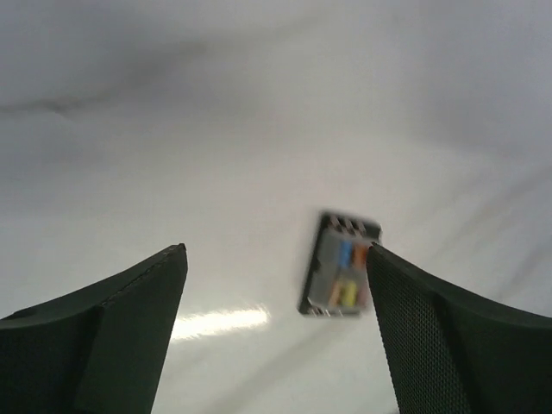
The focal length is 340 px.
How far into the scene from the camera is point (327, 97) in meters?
0.260

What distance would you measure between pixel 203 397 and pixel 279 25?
269 mm

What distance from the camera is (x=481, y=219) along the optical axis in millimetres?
398

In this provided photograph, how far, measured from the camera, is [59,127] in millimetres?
177

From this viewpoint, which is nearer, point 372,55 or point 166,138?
point 166,138

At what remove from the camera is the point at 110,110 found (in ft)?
0.615

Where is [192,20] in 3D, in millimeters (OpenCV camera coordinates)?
(-50, -114, 202)

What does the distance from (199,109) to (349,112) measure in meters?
0.125

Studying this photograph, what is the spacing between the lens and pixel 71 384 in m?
0.075

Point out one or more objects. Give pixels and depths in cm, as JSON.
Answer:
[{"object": "fuse box", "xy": [339, 263], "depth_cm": 29.0}]

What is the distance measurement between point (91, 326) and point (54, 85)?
147 millimetres

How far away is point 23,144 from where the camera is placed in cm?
17.0

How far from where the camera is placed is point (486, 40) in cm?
35.2

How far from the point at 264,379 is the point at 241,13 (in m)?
0.268

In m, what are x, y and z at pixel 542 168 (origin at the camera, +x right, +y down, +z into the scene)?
(0.367, -0.055, 0.459)

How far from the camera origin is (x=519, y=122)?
0.411 m

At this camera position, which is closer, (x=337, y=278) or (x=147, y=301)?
(x=147, y=301)

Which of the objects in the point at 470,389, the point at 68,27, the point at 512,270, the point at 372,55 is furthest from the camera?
the point at 512,270
